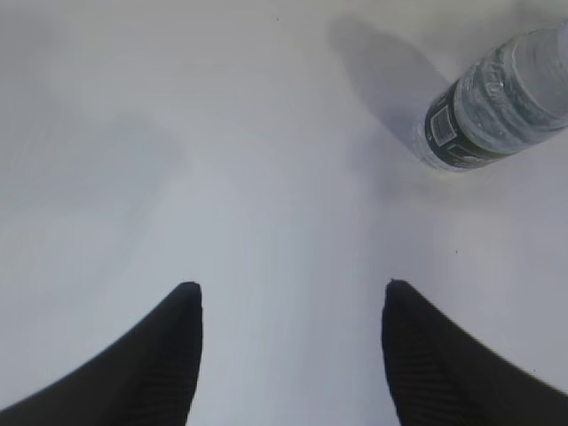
The bottle at (x=506, y=106) is located 17.4 centimetres from the end effector's fingertips.
